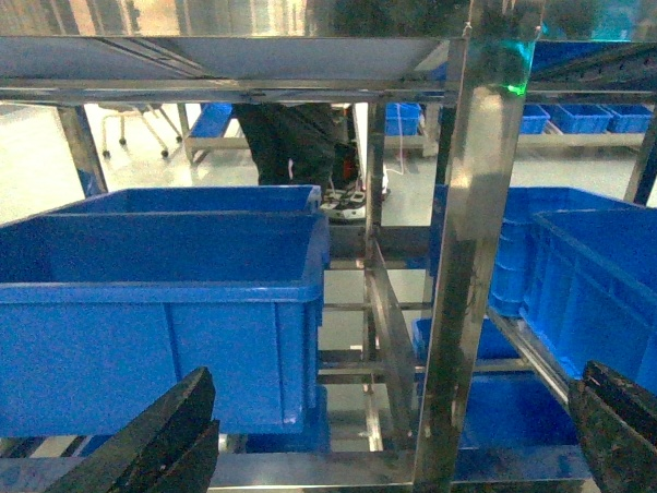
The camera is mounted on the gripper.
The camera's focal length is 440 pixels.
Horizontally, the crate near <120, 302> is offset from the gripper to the left.
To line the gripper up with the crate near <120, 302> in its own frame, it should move 21.8cm to the left and 15.0cm down.
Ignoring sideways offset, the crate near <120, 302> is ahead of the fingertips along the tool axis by 24.6cm.
